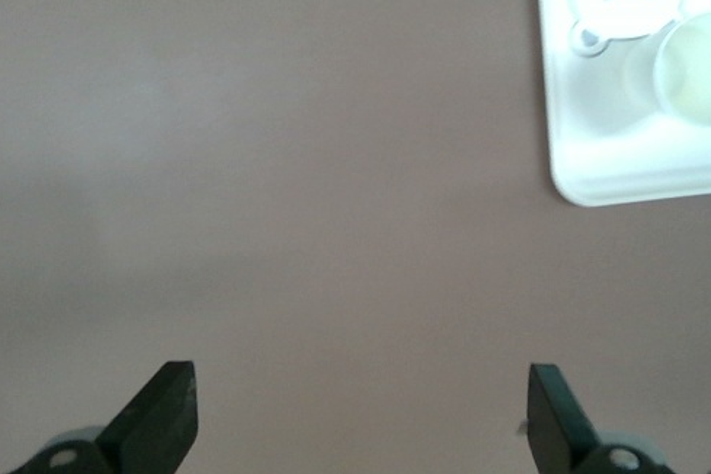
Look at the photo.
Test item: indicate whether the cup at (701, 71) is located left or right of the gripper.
Right, no doubt.
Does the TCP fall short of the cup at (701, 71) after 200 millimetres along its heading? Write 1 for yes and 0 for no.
1
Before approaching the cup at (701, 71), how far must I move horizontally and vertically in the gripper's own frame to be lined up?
Move the gripper 249 millimetres to the right and 123 millimetres up.
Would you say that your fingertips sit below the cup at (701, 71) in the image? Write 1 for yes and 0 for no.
1.
